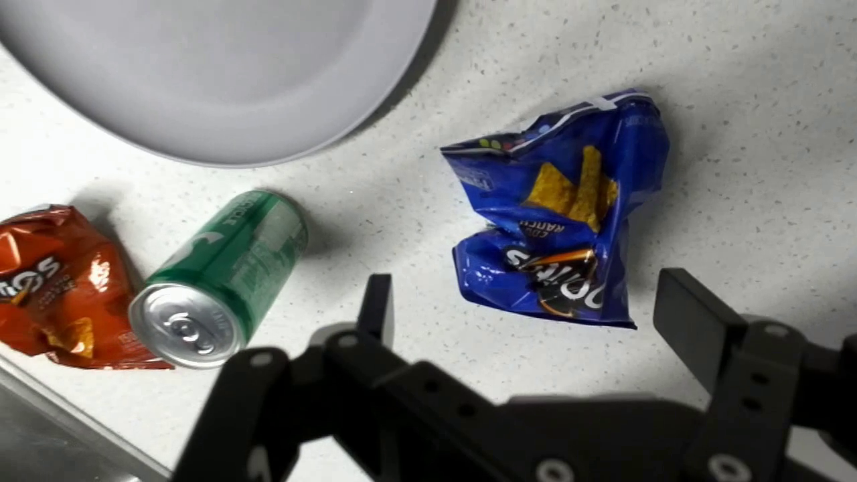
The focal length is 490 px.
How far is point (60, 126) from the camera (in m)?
0.307
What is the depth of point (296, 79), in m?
0.269
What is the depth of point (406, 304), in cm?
34.2
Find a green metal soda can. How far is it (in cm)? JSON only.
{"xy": [231, 267], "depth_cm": 24.0}
